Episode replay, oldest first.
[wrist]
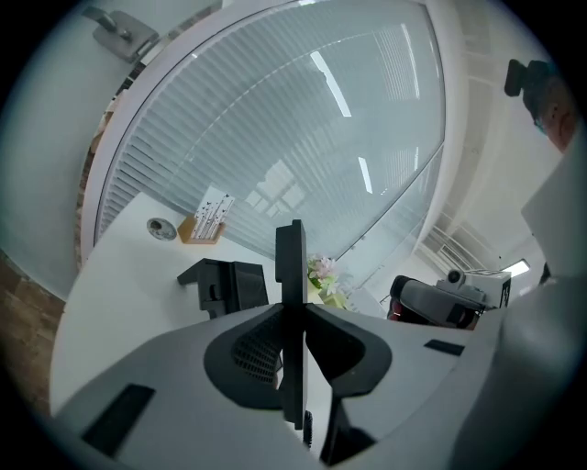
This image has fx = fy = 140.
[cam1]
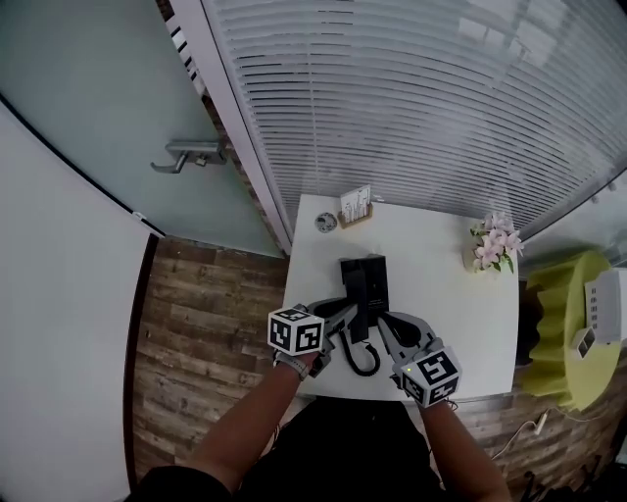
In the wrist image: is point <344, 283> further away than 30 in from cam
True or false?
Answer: true
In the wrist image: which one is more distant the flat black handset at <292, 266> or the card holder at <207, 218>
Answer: the card holder
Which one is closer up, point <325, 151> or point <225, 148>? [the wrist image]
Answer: point <225, 148>
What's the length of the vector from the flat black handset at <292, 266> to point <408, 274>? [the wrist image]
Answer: approx. 172.2 in
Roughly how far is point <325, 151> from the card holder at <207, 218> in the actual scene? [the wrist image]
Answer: approx. 16.0 in
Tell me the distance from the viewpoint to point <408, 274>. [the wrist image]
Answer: approx. 119.2 in
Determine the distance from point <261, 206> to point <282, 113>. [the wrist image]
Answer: approx. 10.9 in
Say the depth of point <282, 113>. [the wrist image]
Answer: approx. 11.5 in
